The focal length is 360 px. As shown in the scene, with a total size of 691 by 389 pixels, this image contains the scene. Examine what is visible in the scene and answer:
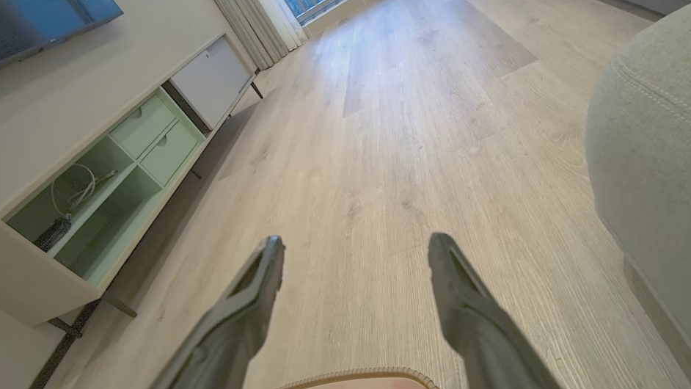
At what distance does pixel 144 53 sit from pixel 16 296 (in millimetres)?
1775

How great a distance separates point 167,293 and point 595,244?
4.229ft

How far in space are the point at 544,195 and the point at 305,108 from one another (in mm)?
1545

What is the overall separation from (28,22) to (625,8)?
2.396m

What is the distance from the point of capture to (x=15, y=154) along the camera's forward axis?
4.836 feet

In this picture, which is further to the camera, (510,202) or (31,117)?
(31,117)

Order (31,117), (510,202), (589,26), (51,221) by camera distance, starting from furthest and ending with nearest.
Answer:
(31,117) > (51,221) > (589,26) > (510,202)

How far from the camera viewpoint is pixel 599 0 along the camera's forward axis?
1.235m

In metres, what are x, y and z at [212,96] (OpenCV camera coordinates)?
(-0.787, -0.577, 2.166)

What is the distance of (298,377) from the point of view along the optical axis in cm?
74.2

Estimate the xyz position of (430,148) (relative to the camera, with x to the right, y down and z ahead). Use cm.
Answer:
(26.1, -13.8, 111.0)

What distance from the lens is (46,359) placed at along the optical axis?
136.9cm

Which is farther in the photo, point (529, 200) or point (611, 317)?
point (529, 200)

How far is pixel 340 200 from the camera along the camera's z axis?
115.2 cm

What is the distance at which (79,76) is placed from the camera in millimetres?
1880

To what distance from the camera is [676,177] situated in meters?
0.288

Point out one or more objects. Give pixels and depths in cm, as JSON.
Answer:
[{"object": "pale green open-shelf cabinet", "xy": [162, 142], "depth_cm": 169.4}]

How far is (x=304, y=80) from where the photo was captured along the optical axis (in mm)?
2621
